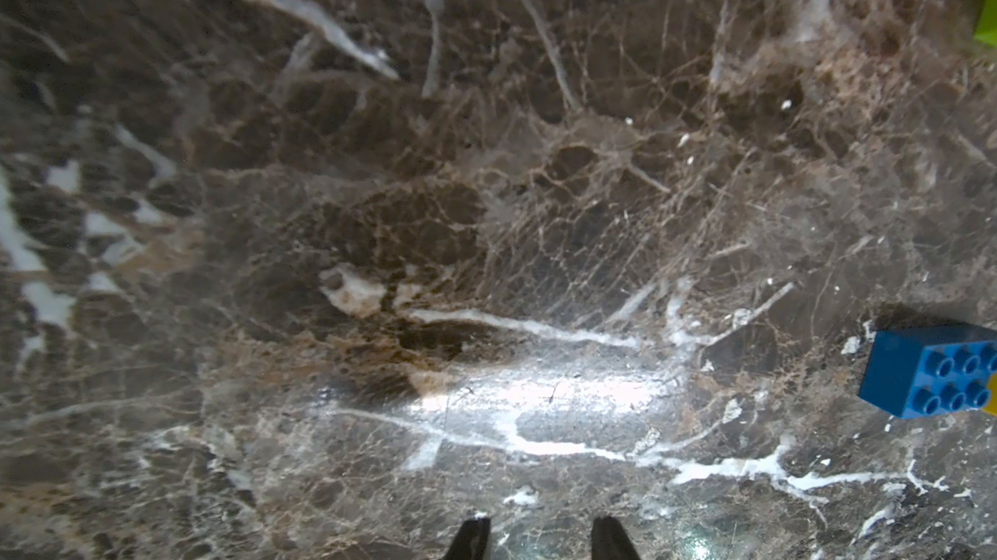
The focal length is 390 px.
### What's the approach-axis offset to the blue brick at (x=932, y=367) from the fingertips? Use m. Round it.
Roughly 0.07m.

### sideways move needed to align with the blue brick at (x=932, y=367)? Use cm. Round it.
16cm to the right or so.

